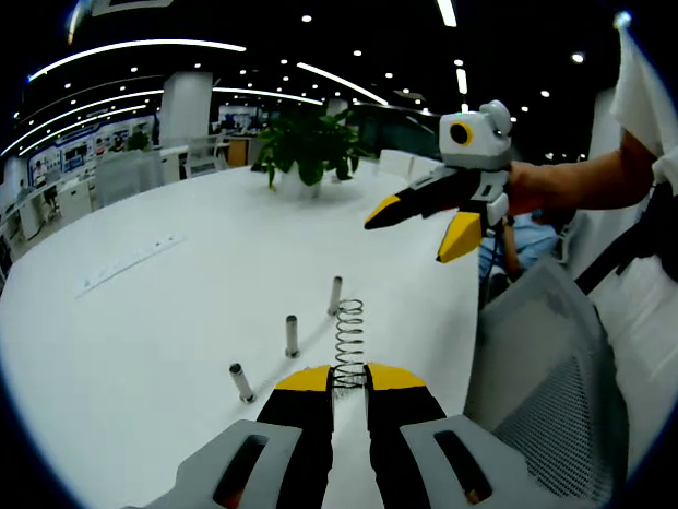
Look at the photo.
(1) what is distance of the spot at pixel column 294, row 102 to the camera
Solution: 537.7 centimetres
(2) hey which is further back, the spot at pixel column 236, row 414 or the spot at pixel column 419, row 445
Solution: the spot at pixel column 236, row 414
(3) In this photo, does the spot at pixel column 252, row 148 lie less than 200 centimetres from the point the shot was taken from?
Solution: nope
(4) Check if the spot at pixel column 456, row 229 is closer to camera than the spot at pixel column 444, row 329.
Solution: yep
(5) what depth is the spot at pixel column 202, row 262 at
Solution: 36.9 centimetres
